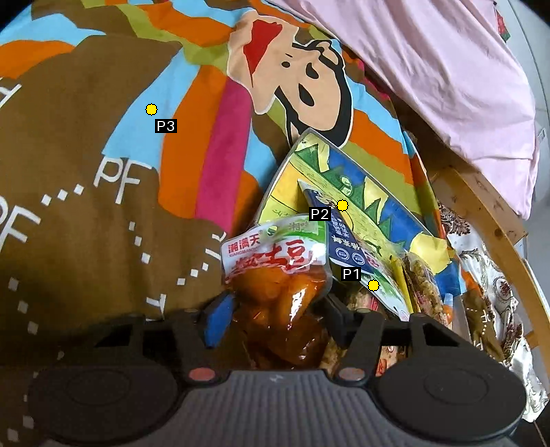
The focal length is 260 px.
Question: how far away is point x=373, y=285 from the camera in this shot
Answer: 180 millimetres

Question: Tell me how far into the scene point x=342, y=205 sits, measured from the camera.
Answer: 339 millimetres

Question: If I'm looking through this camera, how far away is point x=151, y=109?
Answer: 147 millimetres

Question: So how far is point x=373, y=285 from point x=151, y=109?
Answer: 208 millimetres

